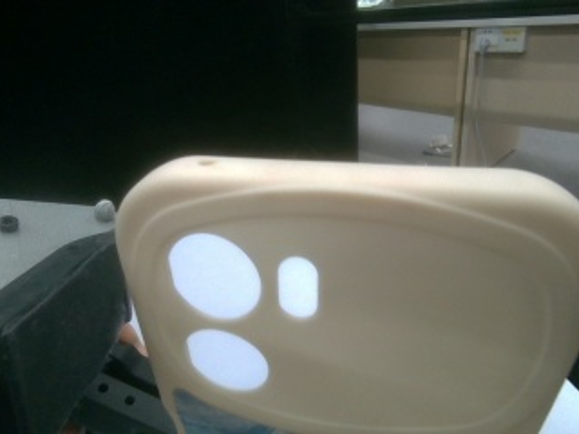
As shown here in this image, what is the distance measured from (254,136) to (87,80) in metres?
0.635

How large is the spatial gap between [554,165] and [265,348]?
2196mm

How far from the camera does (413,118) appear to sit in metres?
2.575

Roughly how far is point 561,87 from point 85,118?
59.19 inches

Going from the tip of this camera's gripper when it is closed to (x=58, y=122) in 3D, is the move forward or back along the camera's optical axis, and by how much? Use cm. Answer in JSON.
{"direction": "forward", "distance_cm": 79.7}

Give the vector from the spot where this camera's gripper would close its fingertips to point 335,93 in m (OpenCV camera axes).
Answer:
(0.158, -0.452, 1.304)

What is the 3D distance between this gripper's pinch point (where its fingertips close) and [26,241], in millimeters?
74

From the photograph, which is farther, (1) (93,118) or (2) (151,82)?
(2) (151,82)

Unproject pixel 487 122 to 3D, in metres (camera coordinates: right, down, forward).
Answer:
(0.795, -0.381, 1.584)

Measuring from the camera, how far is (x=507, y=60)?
1422 millimetres

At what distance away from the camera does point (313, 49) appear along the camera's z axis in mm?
1381

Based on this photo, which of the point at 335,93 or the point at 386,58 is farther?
the point at 386,58

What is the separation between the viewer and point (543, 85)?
4.539ft

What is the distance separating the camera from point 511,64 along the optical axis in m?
1.417

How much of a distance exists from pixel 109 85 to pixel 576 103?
1483 millimetres

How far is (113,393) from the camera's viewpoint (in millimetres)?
134

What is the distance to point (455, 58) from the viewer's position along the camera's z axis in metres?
1.544

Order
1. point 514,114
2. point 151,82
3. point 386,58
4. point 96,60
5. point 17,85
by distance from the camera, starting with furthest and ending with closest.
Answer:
point 386,58
point 514,114
point 151,82
point 96,60
point 17,85

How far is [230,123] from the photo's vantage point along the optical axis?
138.3 centimetres

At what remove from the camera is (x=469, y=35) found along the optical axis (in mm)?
1452

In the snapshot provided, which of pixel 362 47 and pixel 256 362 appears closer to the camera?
pixel 256 362

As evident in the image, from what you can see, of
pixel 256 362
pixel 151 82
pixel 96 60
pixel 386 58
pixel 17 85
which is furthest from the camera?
pixel 386 58

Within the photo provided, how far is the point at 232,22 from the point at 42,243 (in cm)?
135.9

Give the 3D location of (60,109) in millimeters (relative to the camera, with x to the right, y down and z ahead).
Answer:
(-538, -253, 910)

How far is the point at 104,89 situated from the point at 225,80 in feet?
1.420

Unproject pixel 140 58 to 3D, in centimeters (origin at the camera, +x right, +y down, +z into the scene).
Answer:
(-41.5, -44.0, 108.2)

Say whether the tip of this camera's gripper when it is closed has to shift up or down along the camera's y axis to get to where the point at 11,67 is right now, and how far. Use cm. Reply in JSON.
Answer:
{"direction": "up", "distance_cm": 31.9}
